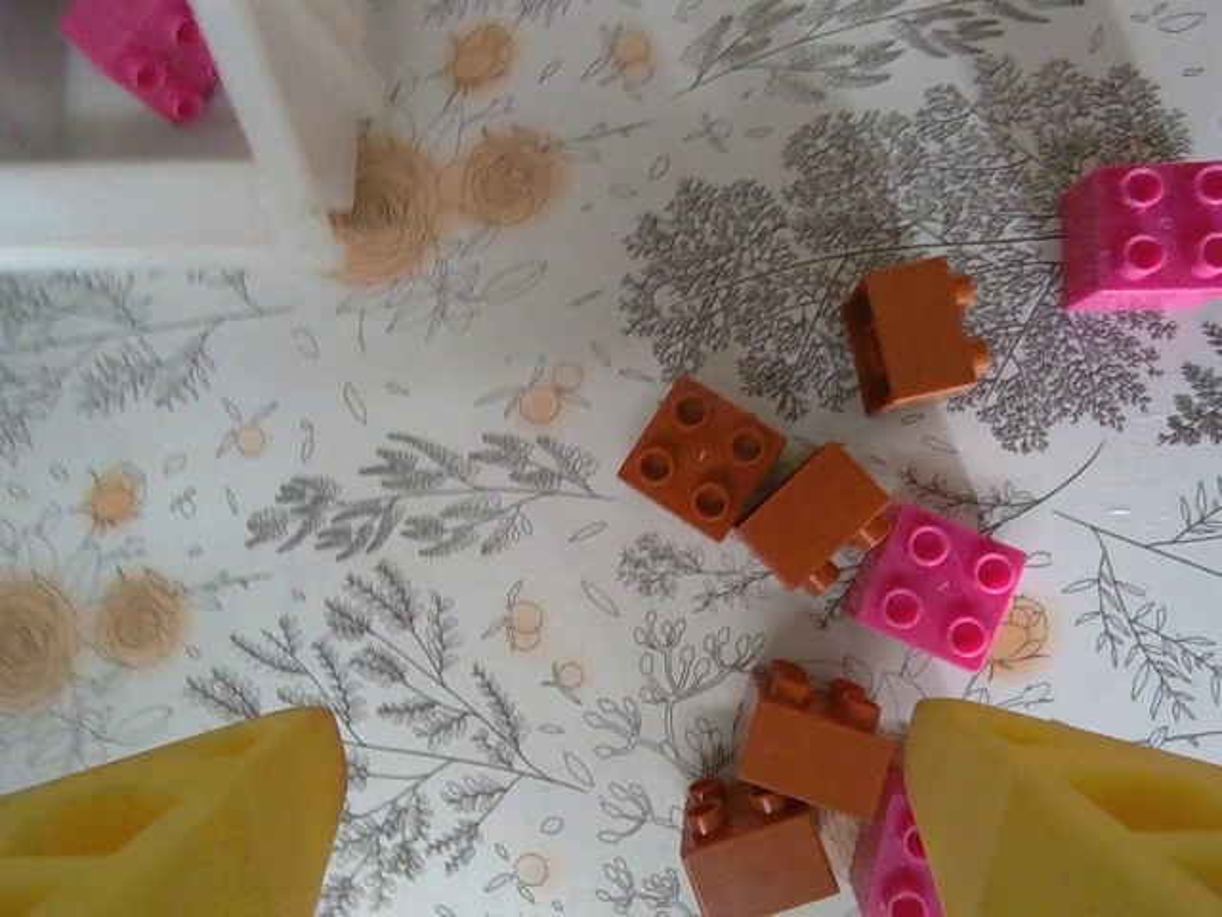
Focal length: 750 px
The orange-brown brick at (701, 457) is where the pink brick at (936, 591) has to end up. Which way does it move, left or right?
left
Is the orange-brown brick at (701, 457) too wide for the fingers, given they open to 2 centimetres? Yes or no?
Yes
